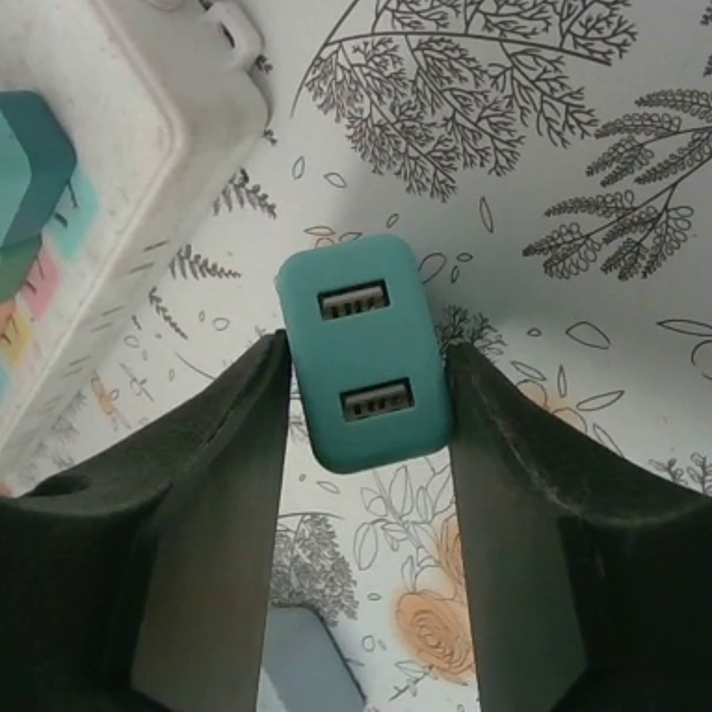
Operator: Going by the picture, should the white power strip at (93, 62) be shifted right or left to make it less off-centre?
Robot: right
Operator: Suppose the white power strip at (93, 62) and the teal plug at (359, 350) swapped spots. In the image, which side of the white power strip at (93, 62) would the teal plug at (359, 350) then be on: right or left?
Robot: left
